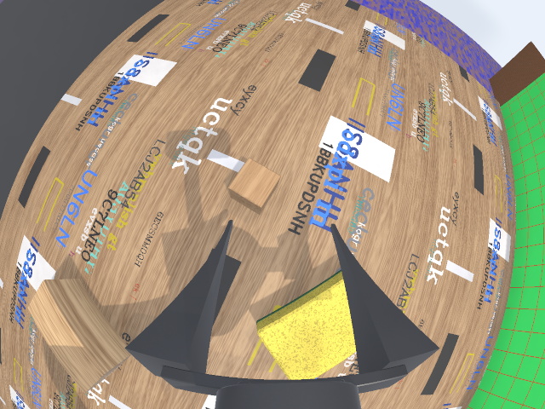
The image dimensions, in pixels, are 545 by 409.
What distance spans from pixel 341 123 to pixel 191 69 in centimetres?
21.2

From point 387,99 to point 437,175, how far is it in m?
0.131

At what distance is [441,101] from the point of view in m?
0.298

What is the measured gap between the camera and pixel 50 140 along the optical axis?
21.2 cm

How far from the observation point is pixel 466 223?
0.244 metres

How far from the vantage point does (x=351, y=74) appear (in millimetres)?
281

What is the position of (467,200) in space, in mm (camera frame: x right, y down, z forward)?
(295, -6, 253)

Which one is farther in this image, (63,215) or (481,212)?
(481,212)

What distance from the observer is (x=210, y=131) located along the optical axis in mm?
235

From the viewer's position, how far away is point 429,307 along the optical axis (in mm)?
210

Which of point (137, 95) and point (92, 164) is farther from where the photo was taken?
point (137, 95)

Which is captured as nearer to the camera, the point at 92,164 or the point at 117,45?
the point at 92,164

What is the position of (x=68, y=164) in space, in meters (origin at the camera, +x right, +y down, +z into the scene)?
(-0.267, -0.052, 0.208)

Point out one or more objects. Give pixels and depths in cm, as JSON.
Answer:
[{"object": "block", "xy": [77, 331], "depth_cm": 12.2}, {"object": "cube", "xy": [254, 186], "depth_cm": 19.0}, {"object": "sponge", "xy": [311, 331], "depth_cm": 16.5}]

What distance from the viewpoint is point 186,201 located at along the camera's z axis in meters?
0.214

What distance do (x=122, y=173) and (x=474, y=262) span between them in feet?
1.583

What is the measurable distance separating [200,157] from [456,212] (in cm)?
34.1

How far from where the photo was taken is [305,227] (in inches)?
8.65
